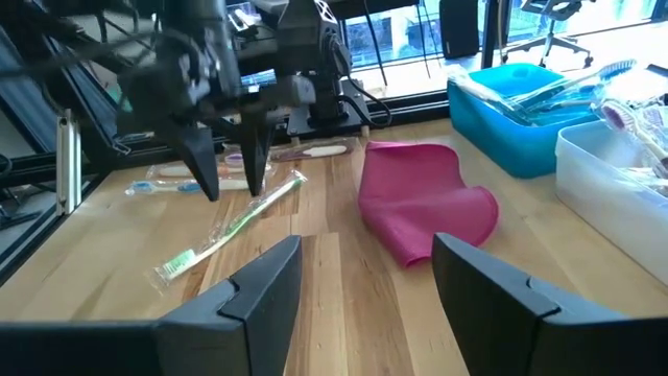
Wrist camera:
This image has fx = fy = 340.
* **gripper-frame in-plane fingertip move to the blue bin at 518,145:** right by 17.4 cm, down by 2.7 cm
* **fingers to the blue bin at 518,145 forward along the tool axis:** 25.1 cm
